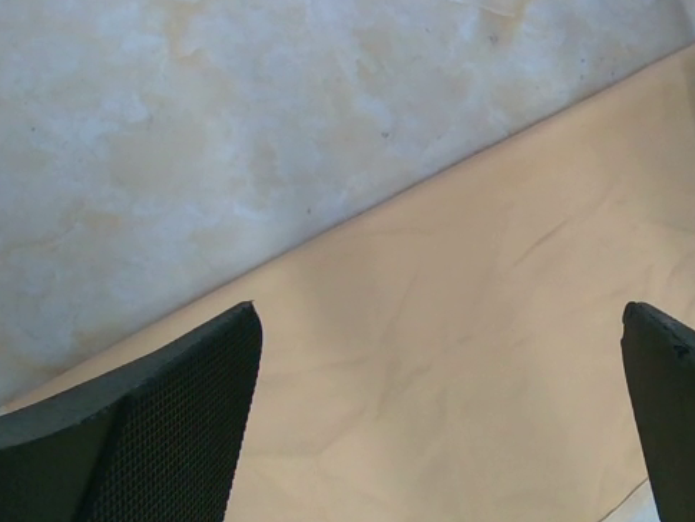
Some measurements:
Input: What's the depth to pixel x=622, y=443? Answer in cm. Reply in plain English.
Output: Depth: 36.7 centimeters.
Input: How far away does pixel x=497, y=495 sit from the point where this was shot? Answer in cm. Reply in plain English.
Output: That's 34.7 centimeters.
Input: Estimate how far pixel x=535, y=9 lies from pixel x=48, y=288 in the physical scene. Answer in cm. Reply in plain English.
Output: ~32.6 centimeters
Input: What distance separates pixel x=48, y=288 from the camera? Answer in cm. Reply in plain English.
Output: Its depth is about 31.3 centimeters.
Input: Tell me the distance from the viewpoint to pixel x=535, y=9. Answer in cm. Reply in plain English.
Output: The camera is 38.9 centimeters from pixel x=535, y=9.
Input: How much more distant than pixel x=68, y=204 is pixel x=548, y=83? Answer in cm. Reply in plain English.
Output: 6.6 centimeters farther.
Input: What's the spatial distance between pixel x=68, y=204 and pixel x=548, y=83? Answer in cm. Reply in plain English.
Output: About 28.4 centimeters, straight-line.
